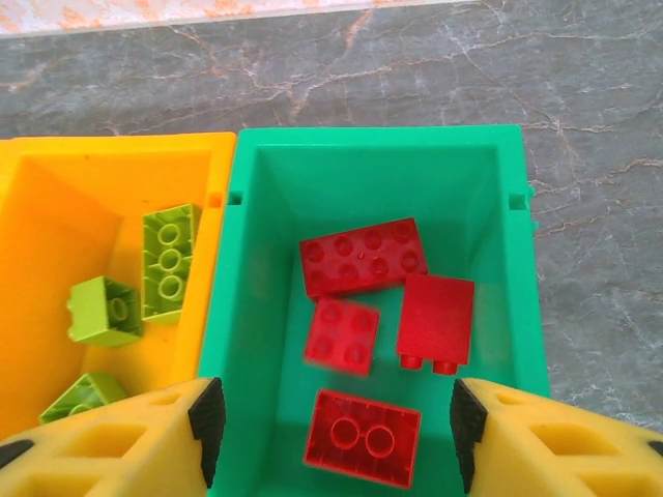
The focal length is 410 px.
Q1. How long is the small red studded plastic brick located at (359, 437), as best you can tell (centimetres)?
A1. approximately 4.8 centimeters

